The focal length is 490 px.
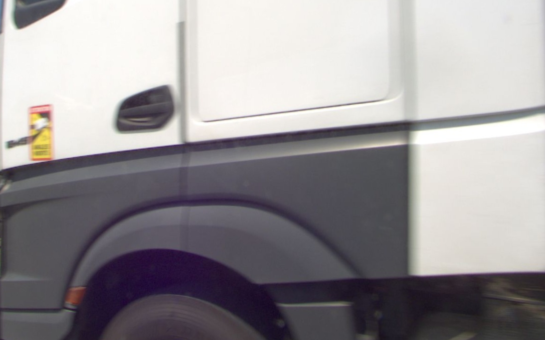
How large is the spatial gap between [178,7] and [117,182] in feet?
2.40

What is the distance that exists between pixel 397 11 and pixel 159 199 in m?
1.03

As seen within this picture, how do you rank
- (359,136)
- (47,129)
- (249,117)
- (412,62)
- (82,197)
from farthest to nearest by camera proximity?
(47,129), (82,197), (249,117), (359,136), (412,62)

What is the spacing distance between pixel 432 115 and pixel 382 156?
0.18 metres

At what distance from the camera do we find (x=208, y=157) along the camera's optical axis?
5.93ft

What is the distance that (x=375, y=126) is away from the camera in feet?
5.19

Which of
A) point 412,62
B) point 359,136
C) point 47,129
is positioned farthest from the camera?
point 47,129

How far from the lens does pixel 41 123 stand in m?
2.15

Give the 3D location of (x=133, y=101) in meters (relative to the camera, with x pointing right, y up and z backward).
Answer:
(-0.56, 0.27, -1.92)

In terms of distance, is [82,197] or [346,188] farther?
[82,197]

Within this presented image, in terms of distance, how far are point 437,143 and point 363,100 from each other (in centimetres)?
23

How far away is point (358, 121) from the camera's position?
1.63 meters

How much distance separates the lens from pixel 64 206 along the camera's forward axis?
2.07 m

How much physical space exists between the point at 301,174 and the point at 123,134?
2.63 feet

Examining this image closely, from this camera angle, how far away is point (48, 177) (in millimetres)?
2195

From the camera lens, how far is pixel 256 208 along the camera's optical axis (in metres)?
1.67

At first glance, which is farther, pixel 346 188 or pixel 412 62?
pixel 346 188

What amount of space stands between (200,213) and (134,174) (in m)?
0.38

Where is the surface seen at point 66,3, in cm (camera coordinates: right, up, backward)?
(-93, 73, -209)

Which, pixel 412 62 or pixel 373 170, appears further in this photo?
pixel 373 170

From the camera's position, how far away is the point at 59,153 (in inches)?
86.6

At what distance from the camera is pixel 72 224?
208 cm

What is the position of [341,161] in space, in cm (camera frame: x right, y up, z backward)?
(21, 3, -156)
